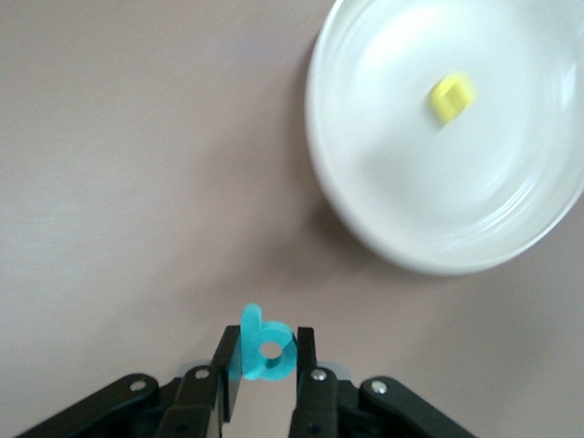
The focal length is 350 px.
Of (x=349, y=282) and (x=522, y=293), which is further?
(x=522, y=293)

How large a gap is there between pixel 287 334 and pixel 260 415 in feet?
0.406

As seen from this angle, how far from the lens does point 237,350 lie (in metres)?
0.146

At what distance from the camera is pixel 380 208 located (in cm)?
22.3

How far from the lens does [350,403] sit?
110 mm

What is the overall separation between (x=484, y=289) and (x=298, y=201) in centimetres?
15.4

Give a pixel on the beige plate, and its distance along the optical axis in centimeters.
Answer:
(366,183), 22.0 centimeters

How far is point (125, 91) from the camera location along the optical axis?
0.197 meters

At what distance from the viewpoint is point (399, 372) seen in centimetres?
25.5

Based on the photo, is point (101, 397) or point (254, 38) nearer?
point (101, 397)

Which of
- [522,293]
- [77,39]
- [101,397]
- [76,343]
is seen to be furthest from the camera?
[522,293]

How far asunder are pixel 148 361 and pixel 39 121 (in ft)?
0.504

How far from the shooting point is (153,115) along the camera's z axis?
0.201 m

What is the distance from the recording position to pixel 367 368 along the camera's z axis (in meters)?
0.250

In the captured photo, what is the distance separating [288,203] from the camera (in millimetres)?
222

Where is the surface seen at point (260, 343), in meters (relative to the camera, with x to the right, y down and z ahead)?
(-0.014, 0.053, 0.150)

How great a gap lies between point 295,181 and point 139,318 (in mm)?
128

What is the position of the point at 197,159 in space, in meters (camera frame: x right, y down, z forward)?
(-0.057, -0.036, 0.209)
